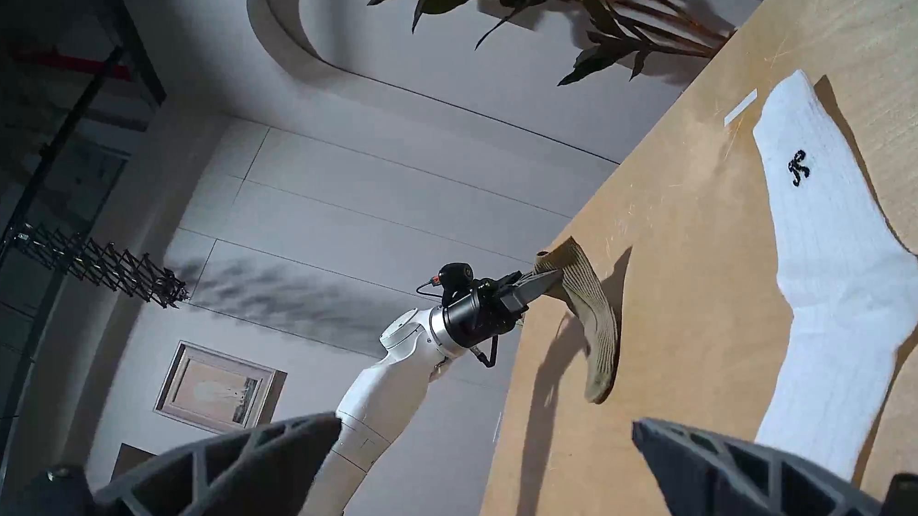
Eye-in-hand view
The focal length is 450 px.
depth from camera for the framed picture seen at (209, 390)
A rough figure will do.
2212 mm
